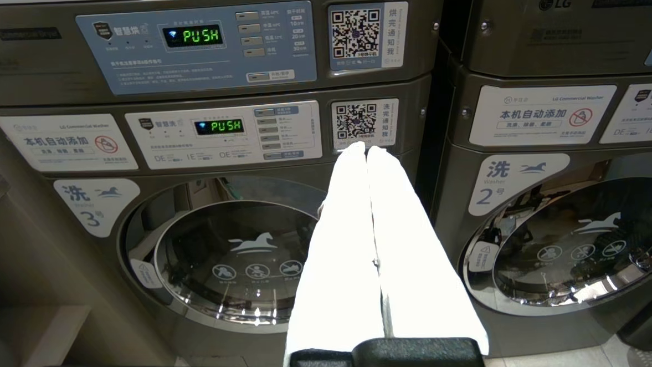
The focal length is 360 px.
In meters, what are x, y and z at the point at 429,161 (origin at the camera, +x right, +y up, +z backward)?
(0.205, 0.045, -0.714)

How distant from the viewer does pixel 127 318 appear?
0.97 meters

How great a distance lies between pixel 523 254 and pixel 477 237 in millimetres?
151

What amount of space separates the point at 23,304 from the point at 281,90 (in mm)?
900

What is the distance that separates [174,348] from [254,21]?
1.03 meters

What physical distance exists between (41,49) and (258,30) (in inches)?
11.13

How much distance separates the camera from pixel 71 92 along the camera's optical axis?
0.51 m

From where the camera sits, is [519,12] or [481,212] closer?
[519,12]

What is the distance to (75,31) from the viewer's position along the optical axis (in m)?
0.45

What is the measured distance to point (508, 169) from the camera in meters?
0.63

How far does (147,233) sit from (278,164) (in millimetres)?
335

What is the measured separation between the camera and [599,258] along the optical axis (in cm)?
83.7

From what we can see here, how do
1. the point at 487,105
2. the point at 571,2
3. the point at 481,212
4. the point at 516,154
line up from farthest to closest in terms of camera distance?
the point at 481,212 > the point at 516,154 > the point at 487,105 > the point at 571,2

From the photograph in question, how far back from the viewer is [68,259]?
793mm

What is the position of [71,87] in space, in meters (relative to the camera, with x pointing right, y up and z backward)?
(-0.352, 0.133, -0.504)

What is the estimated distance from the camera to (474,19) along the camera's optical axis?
0.49m

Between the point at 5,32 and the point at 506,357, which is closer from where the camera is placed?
the point at 5,32

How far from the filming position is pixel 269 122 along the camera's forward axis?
54.9 centimetres

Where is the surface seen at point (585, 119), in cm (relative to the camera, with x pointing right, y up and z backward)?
(40.8, 10.1, -55.8)

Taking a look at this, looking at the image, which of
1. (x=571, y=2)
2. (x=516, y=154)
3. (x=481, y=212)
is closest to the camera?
(x=571, y=2)

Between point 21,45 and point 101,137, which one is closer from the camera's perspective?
point 21,45

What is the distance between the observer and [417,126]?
59.7cm

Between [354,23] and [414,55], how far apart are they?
0.320ft
